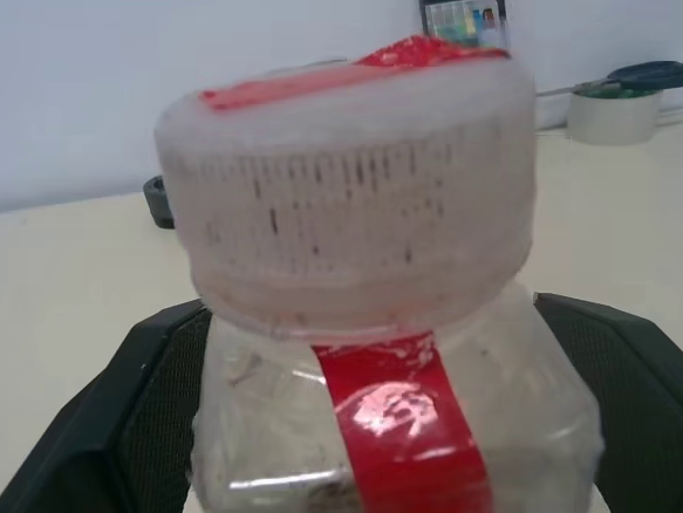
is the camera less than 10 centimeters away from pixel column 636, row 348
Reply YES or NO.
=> YES
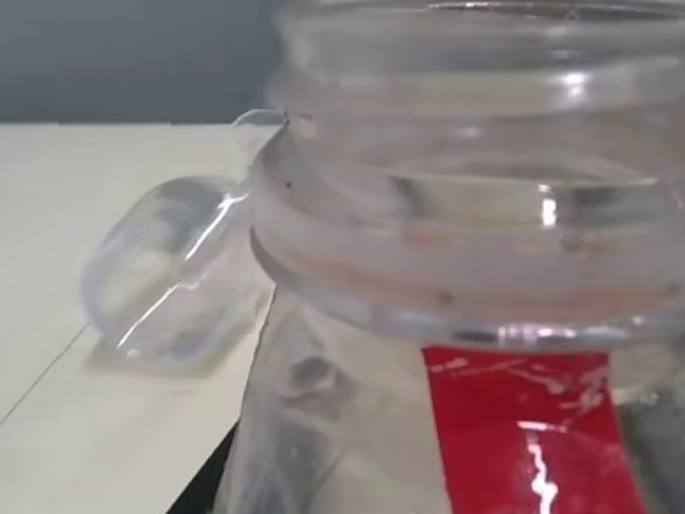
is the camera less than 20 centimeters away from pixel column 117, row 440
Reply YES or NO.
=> NO
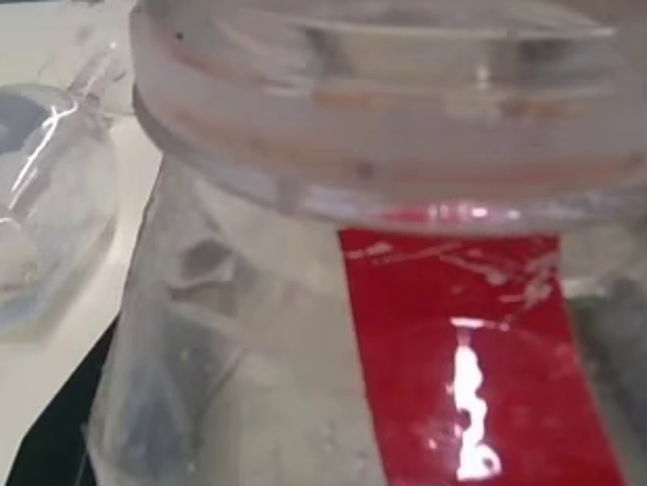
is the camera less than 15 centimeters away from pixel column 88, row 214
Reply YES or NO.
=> NO
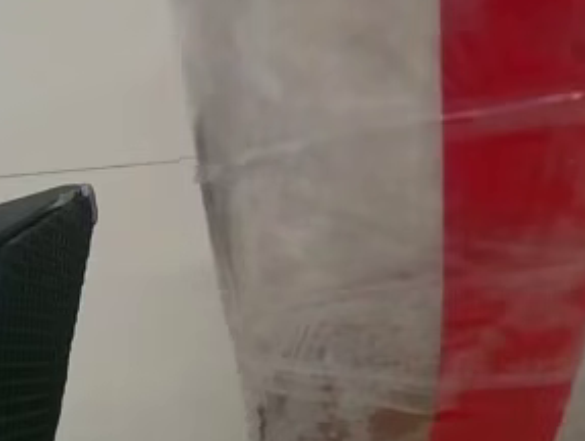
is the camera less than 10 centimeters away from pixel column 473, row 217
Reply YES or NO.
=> YES
